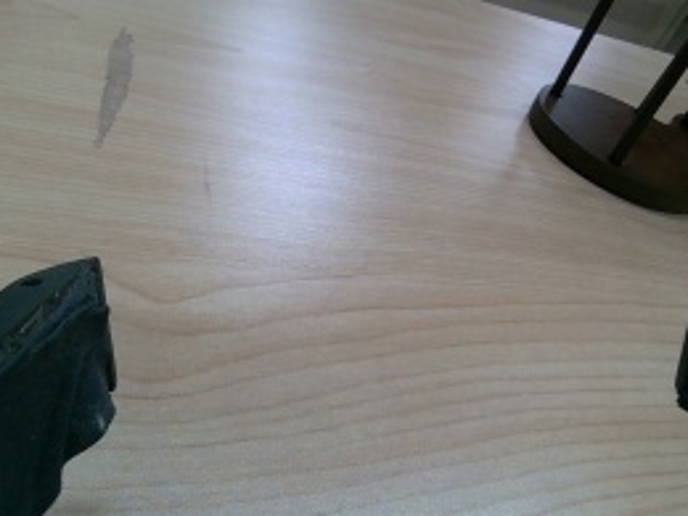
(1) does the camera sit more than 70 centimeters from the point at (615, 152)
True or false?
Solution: false
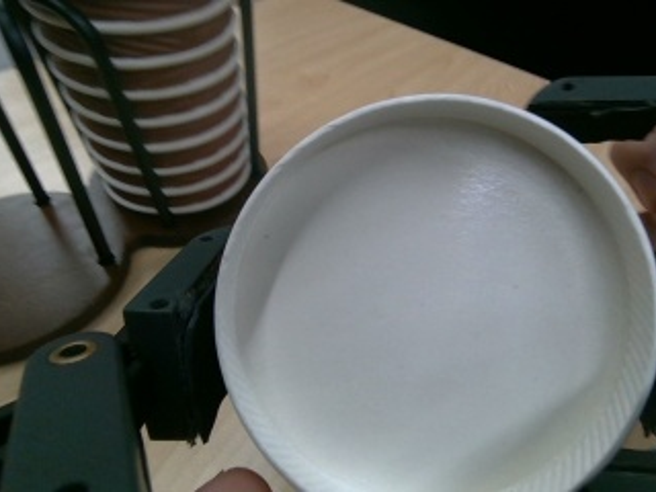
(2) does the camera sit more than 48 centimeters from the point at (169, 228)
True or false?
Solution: false
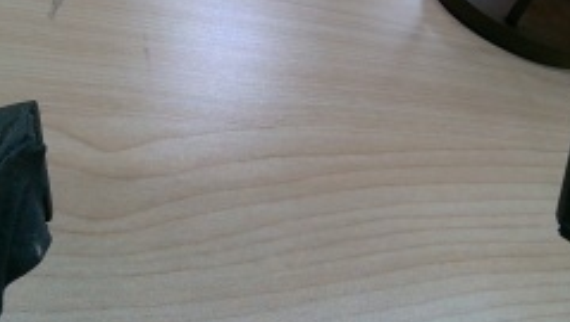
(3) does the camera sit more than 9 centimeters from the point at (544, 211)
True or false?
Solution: true
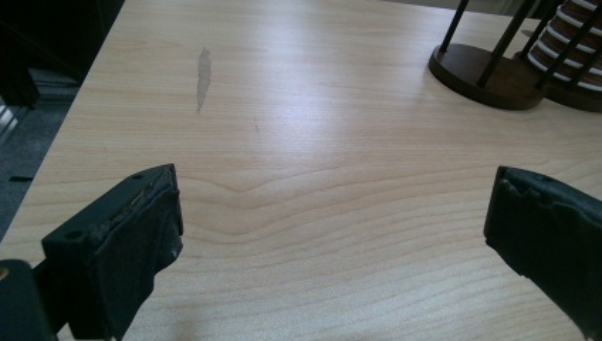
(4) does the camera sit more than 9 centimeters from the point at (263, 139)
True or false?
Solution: true
